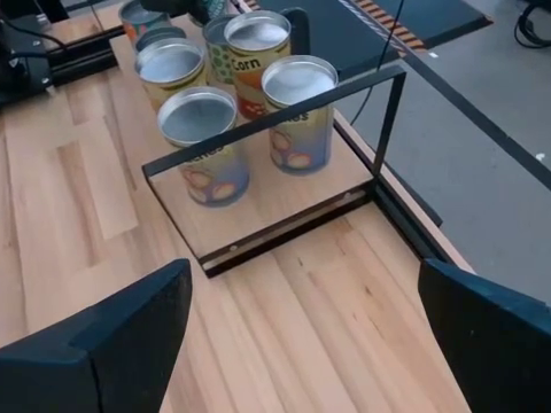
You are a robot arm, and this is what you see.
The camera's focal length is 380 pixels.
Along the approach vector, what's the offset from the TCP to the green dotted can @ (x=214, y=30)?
36.5 cm
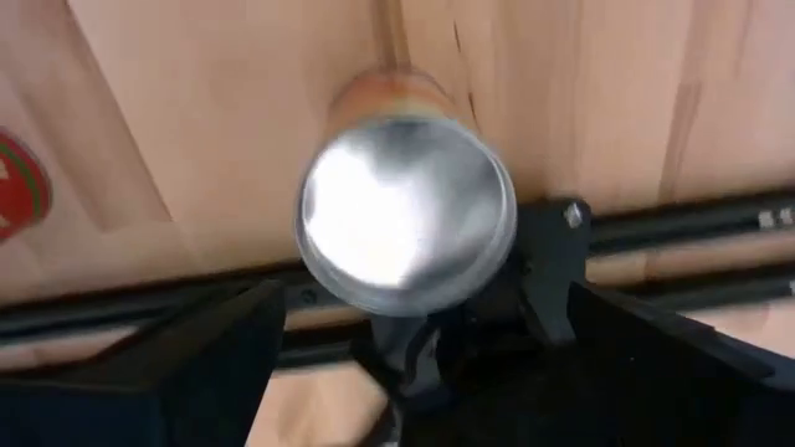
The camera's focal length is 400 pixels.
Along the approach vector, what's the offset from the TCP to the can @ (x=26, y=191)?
10.0 cm
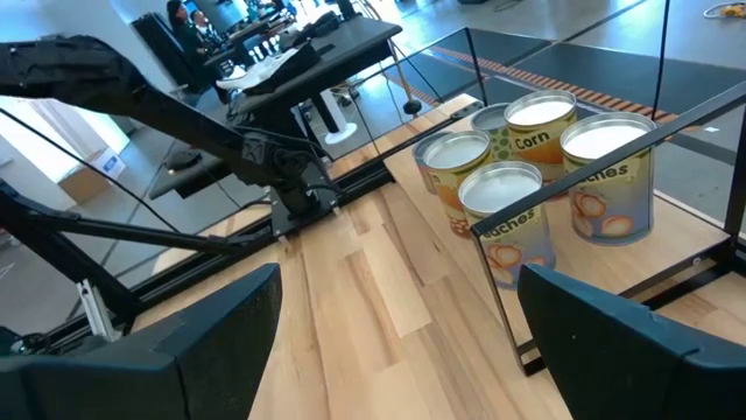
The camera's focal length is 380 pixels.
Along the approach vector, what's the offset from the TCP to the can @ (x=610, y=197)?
20.2 cm
